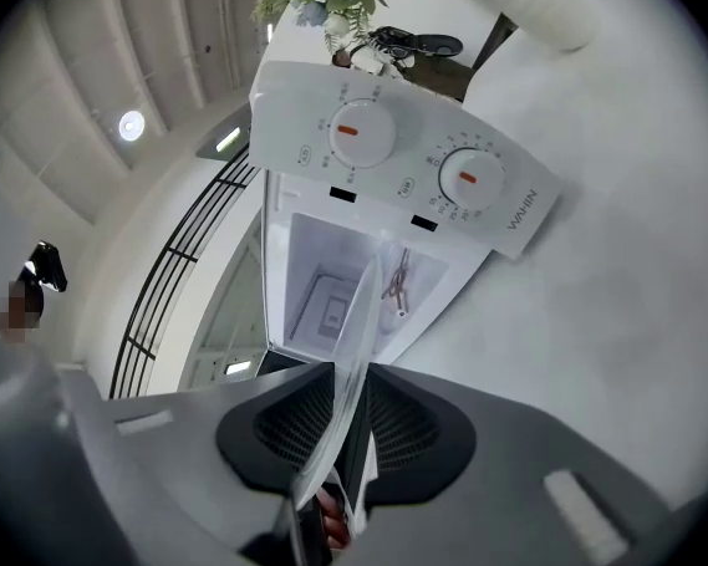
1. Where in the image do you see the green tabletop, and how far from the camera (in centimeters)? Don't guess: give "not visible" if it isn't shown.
not visible
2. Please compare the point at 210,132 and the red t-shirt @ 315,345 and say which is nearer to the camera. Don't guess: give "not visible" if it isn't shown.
not visible
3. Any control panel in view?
Yes.
